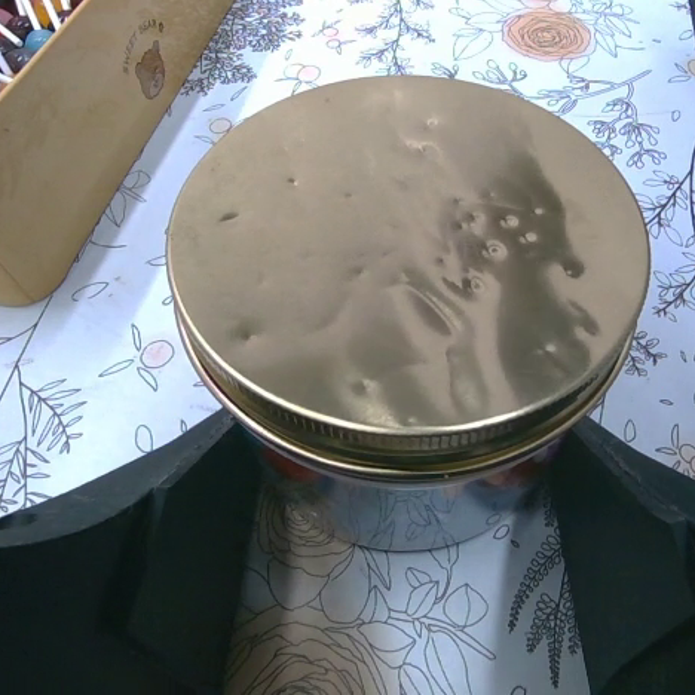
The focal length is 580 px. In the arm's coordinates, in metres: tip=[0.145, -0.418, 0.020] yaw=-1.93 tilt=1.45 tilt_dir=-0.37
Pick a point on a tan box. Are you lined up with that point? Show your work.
Tan box: at (39, 168)
Where the gripper would land if it went straight down: (406, 414)
Gap right in the image ~ -0.103 m
Gap up in the image ~ 0.062 m
Image right, in the arm's axes = (cos(yaw), sin(yaw)) = (cos(-1.93), sin(-1.93)) = (-0.352, -0.936)
Image up, in the arm's axes = (-sin(yaw), cos(yaw)) = (0.936, -0.352)
Move = gap right * image right + gap up * image up = -0.103 * (-0.352, -0.936) + 0.062 * (0.936, -0.352) = (0.094, 0.075) m
New position = tip + move = (0.145, -0.418) + (0.094, 0.075) = (0.239, -0.343) m
Length of the move = sqrt(0.094**2 + 0.075**2) = 0.120 m
Lined up (within 0.02 m)? 0.120 >= 0.02, so no
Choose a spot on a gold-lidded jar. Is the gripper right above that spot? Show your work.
Gold-lidded jar: at (409, 256)
Where the gripper would land if it went straight down: (406, 414)
Gap right in the image ~ 0.000 m
Gap up in the image ~ -0.002 m
Image right, in the arm's axes = (cos(yaw), sin(yaw)) = (cos(-1.93), sin(-1.93)) = (-0.352, -0.936)
Image up, in the arm's axes = (-sin(yaw), cos(yaw)) = (0.936, -0.352)
Move = gap right * image right + gap up * image up = 0.000 * (-0.352, -0.936) + (-0.002) * (0.936, -0.352) = (-0.002, 0.001) m
New position = tip + move = (0.145, -0.418) + (-0.002, 0.001) = (0.143, -0.417) m
Length of the move = sqrt((-0.002)**2 + 0.001**2) = 0.002 m
Lined up (within 0.02 m)? 0.002 < 0.02, so yes
